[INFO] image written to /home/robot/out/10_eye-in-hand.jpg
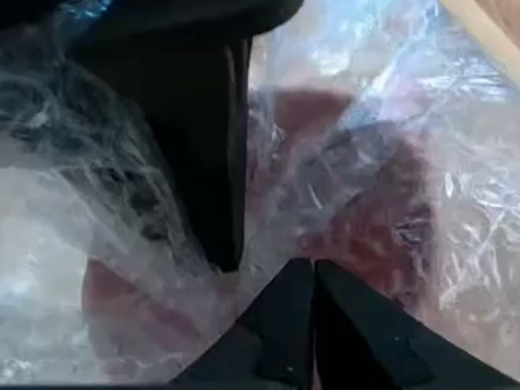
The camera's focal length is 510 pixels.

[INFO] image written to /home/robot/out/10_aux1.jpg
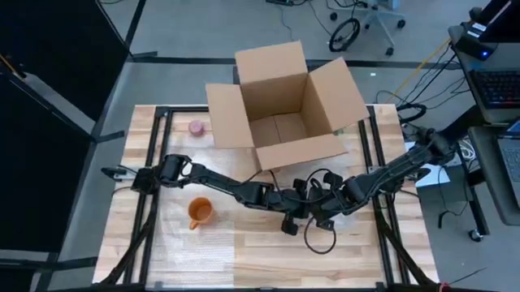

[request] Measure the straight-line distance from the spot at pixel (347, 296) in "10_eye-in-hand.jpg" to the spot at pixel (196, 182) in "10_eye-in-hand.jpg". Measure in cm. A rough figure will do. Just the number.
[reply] 5
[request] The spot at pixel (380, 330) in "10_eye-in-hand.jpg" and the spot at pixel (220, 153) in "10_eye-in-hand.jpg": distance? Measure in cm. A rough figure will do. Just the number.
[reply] 5
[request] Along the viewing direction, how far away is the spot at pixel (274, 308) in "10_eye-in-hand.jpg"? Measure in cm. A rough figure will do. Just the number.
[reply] 8
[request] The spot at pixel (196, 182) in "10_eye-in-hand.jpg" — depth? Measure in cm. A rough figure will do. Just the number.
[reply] 11
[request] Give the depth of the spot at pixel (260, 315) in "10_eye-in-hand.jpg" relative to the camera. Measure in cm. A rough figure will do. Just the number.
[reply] 8
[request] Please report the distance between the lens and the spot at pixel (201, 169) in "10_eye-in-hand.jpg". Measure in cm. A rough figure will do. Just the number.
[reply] 11
